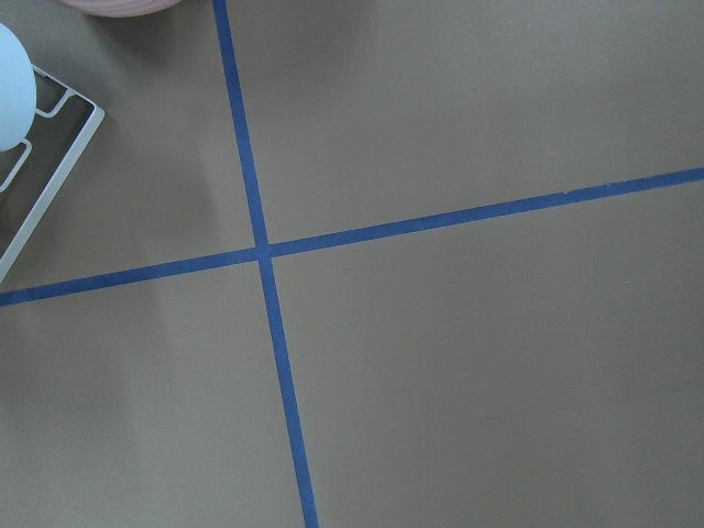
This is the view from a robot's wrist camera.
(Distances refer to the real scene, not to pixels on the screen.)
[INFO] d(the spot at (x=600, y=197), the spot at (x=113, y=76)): 15.0 inches
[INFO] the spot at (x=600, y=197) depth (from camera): 15.4 inches
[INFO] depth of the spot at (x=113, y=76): 15.2 inches
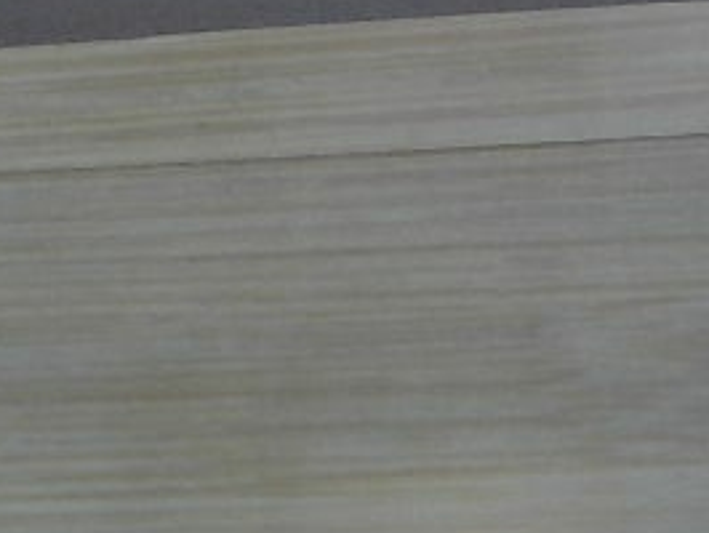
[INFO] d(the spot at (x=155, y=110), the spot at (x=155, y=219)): 0.6 inches
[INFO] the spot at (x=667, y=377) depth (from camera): 6.8 inches
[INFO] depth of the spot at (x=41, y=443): 7.2 inches
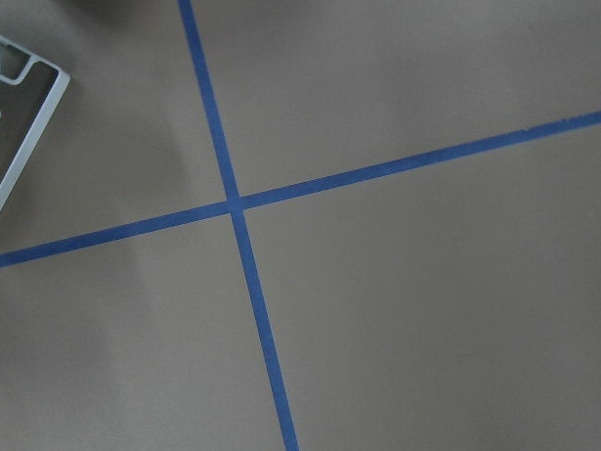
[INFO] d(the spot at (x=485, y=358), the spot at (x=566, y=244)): 4.3 inches
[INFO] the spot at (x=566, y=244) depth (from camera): 13.9 inches
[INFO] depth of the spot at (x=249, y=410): 13.7 inches
